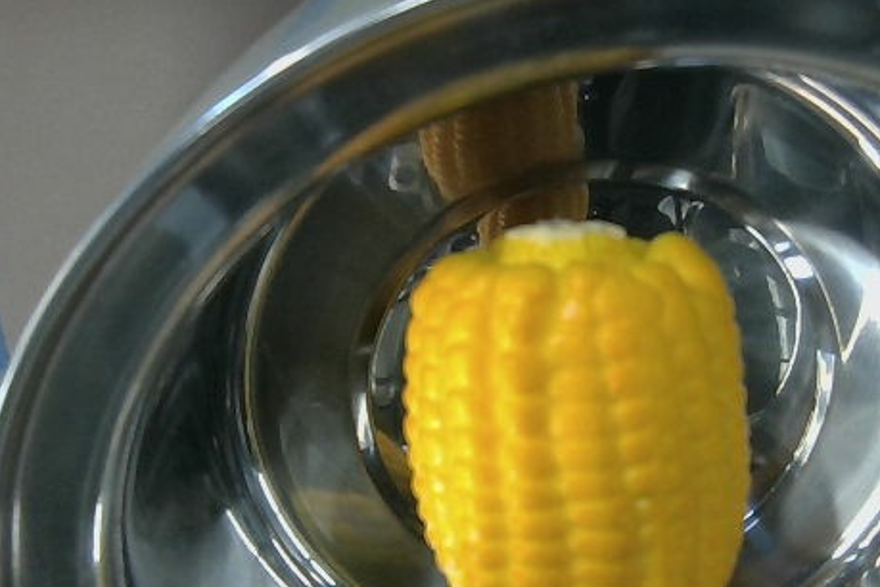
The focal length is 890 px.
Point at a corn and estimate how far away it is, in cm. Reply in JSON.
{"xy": [578, 415], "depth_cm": 12.1}
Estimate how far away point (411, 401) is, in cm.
13.5
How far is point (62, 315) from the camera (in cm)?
13.0
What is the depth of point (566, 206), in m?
0.218
